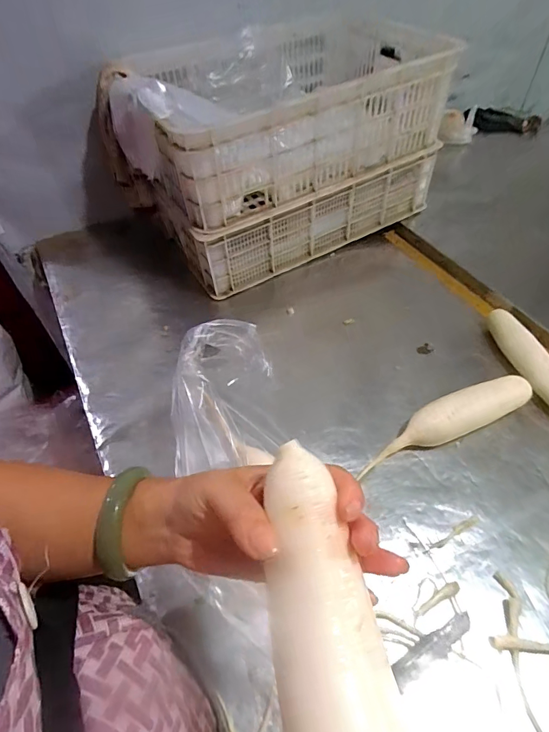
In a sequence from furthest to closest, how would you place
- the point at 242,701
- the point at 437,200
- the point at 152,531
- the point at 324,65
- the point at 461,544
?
the point at 437,200 > the point at 324,65 > the point at 461,544 > the point at 242,701 > the point at 152,531

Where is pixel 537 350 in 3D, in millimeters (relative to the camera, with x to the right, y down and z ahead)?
(449, -27, 710)

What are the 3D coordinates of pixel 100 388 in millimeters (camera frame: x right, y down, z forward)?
(-313, 40, 747)

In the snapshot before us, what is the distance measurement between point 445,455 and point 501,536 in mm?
129

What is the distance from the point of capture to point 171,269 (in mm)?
1041

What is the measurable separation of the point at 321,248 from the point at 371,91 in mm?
305

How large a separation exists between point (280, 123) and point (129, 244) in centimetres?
54.9

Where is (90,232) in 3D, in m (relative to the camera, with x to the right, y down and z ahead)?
(-0.460, -0.334, 1.041)

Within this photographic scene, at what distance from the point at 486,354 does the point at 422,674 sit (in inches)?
21.18

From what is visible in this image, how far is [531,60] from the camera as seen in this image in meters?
1.503

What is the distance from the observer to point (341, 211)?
0.893 m

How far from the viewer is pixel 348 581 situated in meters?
0.215

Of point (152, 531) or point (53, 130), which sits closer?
point (152, 531)

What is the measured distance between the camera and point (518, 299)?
1.101 metres

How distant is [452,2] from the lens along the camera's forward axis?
119.7cm

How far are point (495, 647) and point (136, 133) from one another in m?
0.913

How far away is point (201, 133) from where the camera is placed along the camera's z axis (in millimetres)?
620

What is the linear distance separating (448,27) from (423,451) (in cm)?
134.7

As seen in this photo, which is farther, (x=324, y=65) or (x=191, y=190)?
(x=324, y=65)

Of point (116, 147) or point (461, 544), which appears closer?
point (461, 544)

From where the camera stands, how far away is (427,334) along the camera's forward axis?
815mm

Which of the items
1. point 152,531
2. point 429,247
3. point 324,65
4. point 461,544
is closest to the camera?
point 152,531

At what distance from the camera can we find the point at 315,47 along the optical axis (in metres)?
1.020
